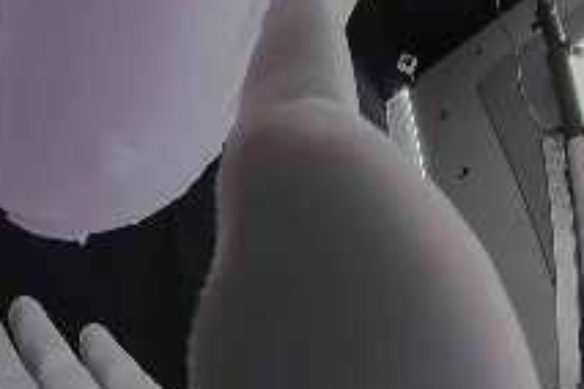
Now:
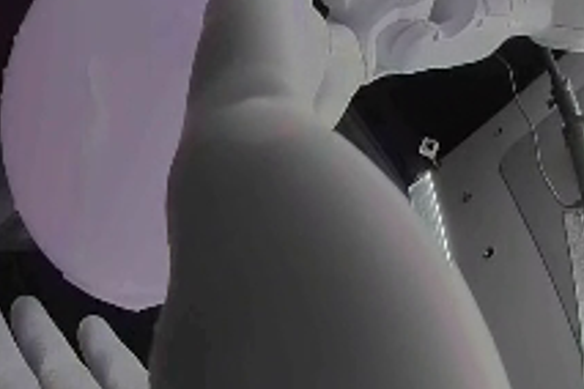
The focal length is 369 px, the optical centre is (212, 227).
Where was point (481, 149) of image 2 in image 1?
[460, 68]
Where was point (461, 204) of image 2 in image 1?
[438, 122]
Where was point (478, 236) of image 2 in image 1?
[453, 155]
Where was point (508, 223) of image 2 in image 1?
[485, 144]
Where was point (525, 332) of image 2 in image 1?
[498, 254]
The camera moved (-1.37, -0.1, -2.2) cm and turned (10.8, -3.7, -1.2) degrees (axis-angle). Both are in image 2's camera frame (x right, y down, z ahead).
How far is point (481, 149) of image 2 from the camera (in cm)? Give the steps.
Same point in image 1: (460, 68)
Lens distortion: too large to triangulate
Depth: about 221.9 cm
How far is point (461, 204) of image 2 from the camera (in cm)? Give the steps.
Same point in image 1: (438, 122)
Lens distortion: too large to triangulate
Depth: about 215.9 cm
